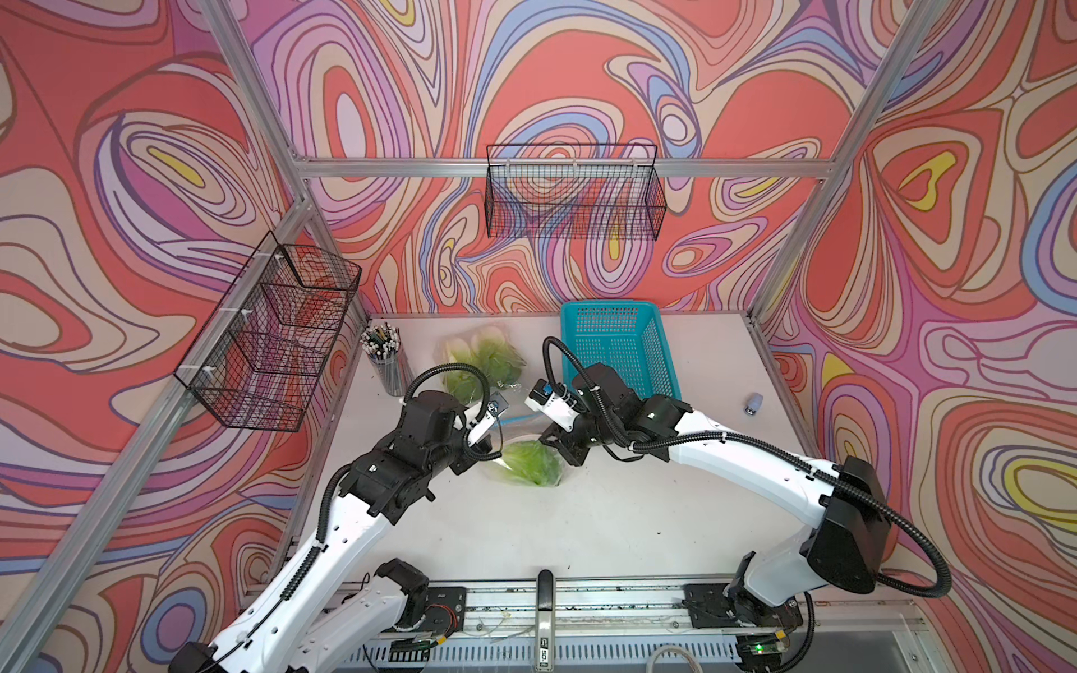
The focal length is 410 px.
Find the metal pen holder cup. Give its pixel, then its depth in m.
(381, 341), 0.955 m
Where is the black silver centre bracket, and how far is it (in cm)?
(545, 604), 70.9 cm
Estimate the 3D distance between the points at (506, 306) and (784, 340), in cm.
79.4
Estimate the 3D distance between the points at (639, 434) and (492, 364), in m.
0.519
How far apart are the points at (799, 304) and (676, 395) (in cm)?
45.0
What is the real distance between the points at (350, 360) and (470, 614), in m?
0.756
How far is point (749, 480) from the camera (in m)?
0.488
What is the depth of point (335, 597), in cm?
45.7
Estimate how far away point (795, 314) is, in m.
1.086
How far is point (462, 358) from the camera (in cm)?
102.2
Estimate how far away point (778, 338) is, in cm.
116.8
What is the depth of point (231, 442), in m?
0.748
